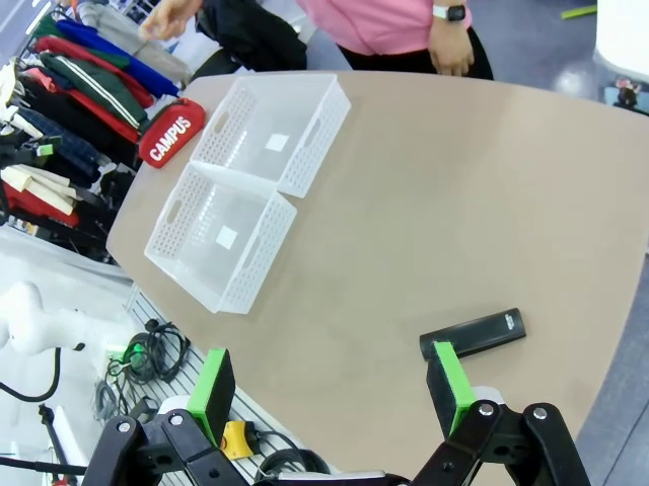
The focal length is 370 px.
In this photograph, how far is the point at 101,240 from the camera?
2.541 metres

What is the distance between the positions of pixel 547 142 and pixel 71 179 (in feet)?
6.977

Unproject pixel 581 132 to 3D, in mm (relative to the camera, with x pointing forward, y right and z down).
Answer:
(387, 341, -157)

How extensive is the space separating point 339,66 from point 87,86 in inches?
58.23

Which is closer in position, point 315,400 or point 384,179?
point 315,400

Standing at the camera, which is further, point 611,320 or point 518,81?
point 518,81

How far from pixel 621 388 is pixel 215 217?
131.2 cm

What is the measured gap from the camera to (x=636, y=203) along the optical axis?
325mm

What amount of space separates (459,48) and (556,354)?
0.576 m

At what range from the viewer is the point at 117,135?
5.524ft

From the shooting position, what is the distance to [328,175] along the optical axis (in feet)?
1.951

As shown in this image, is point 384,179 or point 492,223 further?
point 384,179

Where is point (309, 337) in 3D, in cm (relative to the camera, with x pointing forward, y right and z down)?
(51.6, -2.1, 12.4)

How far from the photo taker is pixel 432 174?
0.492 metres

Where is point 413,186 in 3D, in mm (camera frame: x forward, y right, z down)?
(502, 124, -90)

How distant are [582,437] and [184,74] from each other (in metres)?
3.875

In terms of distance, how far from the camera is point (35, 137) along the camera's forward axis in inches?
52.59

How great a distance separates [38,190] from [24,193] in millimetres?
99

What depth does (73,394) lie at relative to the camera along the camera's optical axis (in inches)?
59.95

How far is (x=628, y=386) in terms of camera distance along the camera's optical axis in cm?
85.2

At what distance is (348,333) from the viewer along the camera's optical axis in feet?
1.596

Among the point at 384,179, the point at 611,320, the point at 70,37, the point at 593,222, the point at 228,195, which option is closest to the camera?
the point at 611,320

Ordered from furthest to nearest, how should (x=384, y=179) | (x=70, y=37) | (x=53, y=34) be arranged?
1. (x=70, y=37)
2. (x=53, y=34)
3. (x=384, y=179)
